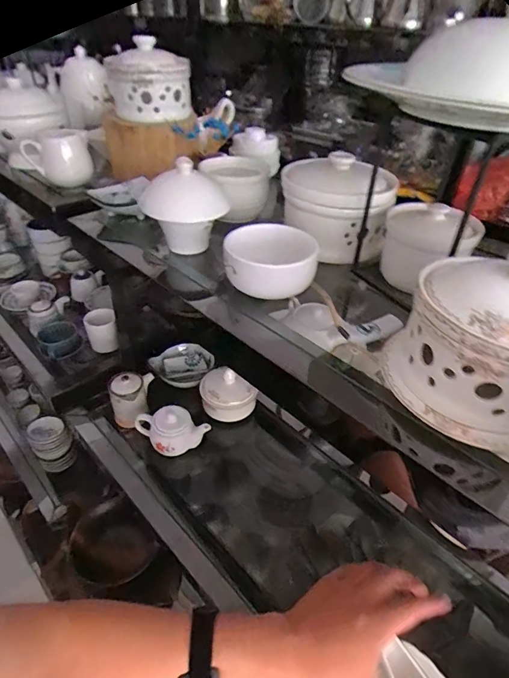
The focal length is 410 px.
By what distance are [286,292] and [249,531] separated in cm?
81.2

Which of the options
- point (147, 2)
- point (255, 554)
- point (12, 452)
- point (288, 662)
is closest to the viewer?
point (288, 662)

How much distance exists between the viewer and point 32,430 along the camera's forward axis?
3.455 ft

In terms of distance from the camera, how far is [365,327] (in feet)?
1.253

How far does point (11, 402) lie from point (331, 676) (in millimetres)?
1182

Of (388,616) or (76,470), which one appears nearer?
(388,616)

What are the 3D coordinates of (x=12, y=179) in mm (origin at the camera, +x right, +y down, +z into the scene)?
(-541, -357, 912)

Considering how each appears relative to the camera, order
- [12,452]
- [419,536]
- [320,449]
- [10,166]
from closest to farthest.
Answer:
[419,536]
[320,449]
[10,166]
[12,452]

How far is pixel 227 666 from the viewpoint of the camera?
0.355 meters

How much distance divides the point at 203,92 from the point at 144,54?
161.1 cm

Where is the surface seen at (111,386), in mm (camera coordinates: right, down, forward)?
(-249, 82, 712)

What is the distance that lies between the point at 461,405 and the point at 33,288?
109.3 cm

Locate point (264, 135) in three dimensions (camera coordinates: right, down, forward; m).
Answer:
(0.017, -0.353, 0.707)

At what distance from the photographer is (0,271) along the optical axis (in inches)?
42.83

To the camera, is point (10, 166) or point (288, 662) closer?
point (288, 662)

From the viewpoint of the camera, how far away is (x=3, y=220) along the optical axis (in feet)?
4.016

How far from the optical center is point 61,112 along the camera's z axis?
78.8cm

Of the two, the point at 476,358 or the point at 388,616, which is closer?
the point at 476,358

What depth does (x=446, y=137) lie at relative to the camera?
4.864ft

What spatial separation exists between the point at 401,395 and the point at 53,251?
1.120 m

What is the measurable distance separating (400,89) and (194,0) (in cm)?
197.0

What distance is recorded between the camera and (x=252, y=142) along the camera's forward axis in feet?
2.304

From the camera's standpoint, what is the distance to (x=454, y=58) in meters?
0.348
